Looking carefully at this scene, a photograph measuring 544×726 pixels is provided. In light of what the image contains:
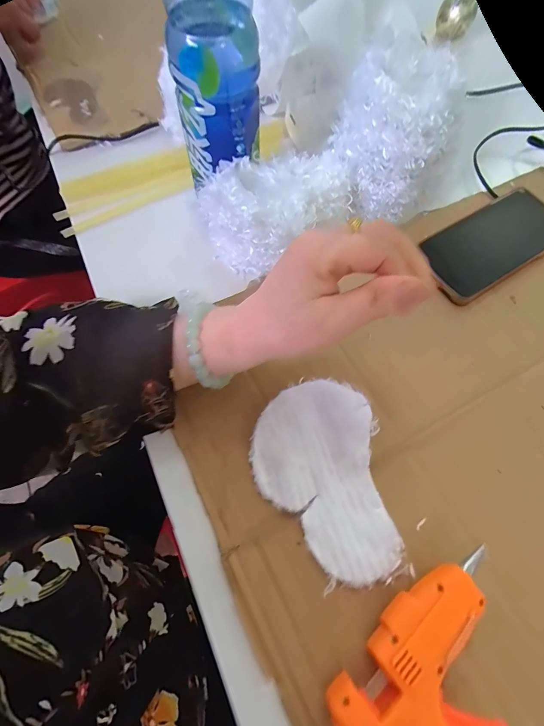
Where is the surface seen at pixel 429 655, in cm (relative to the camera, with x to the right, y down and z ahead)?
(9.1, 16.8, 18.9)

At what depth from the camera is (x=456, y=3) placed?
50.7cm

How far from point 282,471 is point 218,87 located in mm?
293

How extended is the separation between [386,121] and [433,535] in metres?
0.351

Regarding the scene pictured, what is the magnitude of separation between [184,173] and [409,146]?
0.246 m

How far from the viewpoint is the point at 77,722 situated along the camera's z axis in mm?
169

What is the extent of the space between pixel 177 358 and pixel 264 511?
127mm

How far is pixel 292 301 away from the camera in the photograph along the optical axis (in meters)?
0.189

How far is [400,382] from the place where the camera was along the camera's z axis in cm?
28.9

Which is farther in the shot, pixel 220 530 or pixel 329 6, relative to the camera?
pixel 329 6

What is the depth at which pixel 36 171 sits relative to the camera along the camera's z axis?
66.8 cm

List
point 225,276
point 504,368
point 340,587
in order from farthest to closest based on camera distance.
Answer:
point 225,276 > point 504,368 > point 340,587

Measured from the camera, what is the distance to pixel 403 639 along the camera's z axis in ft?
0.635

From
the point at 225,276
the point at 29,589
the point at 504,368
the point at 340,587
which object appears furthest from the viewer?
the point at 225,276

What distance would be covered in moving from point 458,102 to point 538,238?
16.3 centimetres

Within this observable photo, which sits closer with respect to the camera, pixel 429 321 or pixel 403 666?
pixel 403 666

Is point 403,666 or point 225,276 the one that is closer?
point 403,666

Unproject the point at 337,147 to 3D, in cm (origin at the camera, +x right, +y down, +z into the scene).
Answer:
(6.7, -22.0, 33.7)

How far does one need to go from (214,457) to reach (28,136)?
34.27 inches

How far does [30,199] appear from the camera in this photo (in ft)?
2.074

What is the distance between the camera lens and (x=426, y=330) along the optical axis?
12.04 inches

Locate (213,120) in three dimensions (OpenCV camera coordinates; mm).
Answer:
(-50, -205, 278)

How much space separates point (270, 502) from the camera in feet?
0.790
